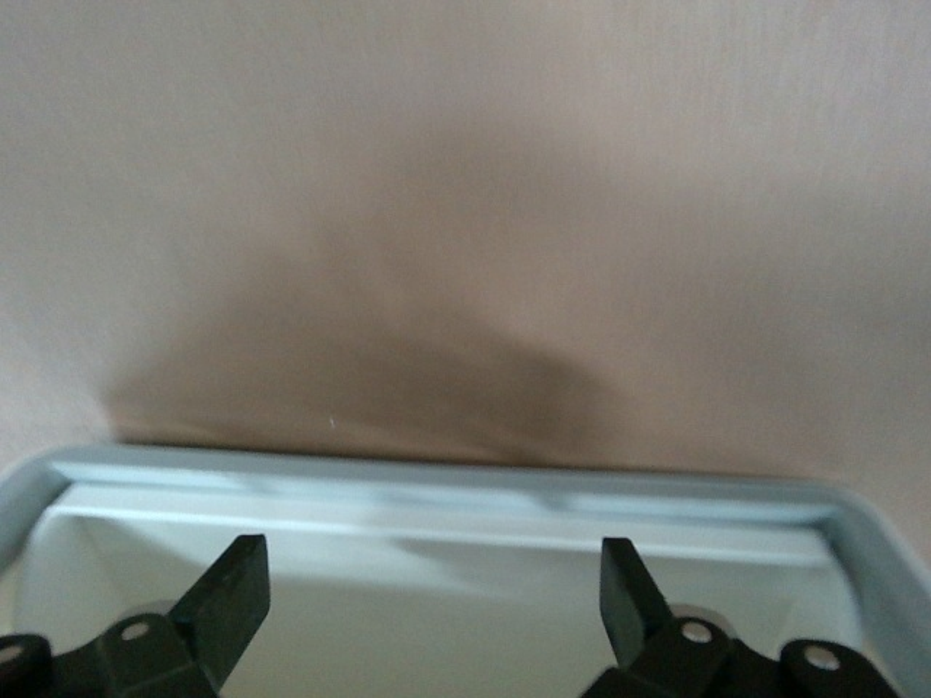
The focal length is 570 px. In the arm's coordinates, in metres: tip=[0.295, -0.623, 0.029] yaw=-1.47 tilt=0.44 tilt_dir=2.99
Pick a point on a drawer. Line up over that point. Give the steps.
Drawer: at (437, 480)
Where the gripper would land: (440, 538)
Gap right in the image ≈ -0.003 m
Gap up in the image ≈ 0.010 m
Image right, in the arm's axes = (cos(yaw), sin(yaw)) = (cos(-1.47), sin(-1.47)) = (0.101, -0.995)
Image up, in the arm's axes = (-sin(yaw), cos(yaw)) = (0.995, 0.101)
Move = gap right × image right + gap up × image up = -0.003 × (0.101, -0.995) + 0.010 × (0.995, 0.101) = (0.010, 0.004) m
New position = tip + move = (0.295, -0.623) + (0.010, 0.004) = (0.305, -0.619) m
Length of the move = √(0.010² + 0.004²) = 0.011 m
Already lined up (within 0.02 m)? 0.011 < 0.02, so yes
